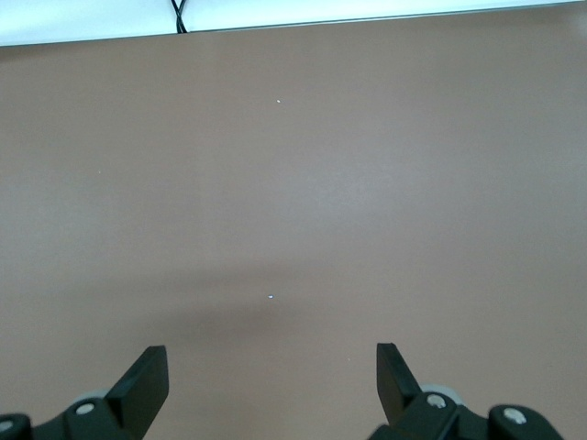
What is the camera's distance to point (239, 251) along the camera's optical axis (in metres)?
0.620

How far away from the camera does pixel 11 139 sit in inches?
24.47

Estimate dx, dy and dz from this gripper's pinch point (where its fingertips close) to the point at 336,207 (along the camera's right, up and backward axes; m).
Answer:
(0.081, 0.084, -0.454)

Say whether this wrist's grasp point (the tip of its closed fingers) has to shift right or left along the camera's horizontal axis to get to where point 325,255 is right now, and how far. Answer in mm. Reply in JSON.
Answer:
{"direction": "right", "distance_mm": 62}

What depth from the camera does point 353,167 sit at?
0.617m

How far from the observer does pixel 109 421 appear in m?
0.097

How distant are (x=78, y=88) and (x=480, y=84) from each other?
0.705 m

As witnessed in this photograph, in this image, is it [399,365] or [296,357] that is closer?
[399,365]

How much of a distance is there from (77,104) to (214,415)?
0.601 m

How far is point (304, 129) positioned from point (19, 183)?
0.513m

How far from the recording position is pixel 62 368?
62.2 centimetres

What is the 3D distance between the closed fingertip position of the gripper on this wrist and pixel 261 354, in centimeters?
49.2

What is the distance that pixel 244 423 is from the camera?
622 mm

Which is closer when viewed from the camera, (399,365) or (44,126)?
(399,365)

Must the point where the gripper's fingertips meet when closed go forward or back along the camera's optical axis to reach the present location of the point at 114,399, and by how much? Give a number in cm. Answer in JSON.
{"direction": "back", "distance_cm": 5.1}

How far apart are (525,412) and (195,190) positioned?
1.920ft

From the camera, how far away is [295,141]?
0.617 metres

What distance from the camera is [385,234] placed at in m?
0.618

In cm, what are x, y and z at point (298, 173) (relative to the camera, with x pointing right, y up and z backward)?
(0.5, 8.3, -61.8)

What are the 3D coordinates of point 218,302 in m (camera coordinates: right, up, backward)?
(-0.135, -0.143, -0.621)

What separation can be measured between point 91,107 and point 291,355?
1.837 feet

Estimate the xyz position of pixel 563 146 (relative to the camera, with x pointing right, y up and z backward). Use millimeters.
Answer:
(467, 131, -613)

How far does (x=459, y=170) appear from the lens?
0.615 meters

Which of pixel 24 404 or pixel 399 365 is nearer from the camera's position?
pixel 399 365

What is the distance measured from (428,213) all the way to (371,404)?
1.152 ft
